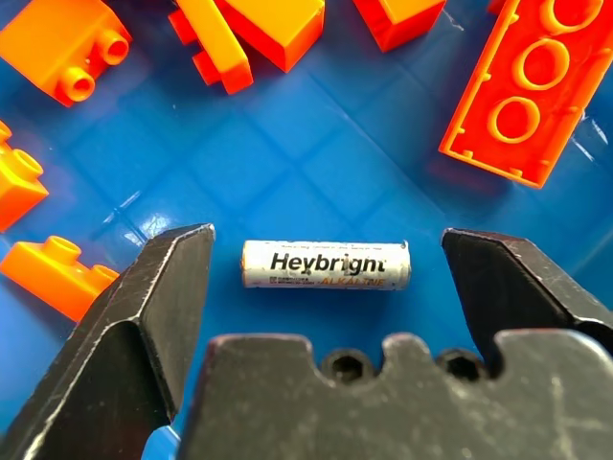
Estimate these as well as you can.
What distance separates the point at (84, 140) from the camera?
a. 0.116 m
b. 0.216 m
a. 0.116 m
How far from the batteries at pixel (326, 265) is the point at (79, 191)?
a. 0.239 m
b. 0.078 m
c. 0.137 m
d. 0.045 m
b. 0.078 m
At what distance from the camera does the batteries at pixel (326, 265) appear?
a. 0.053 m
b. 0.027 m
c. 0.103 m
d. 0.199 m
c. 0.103 m
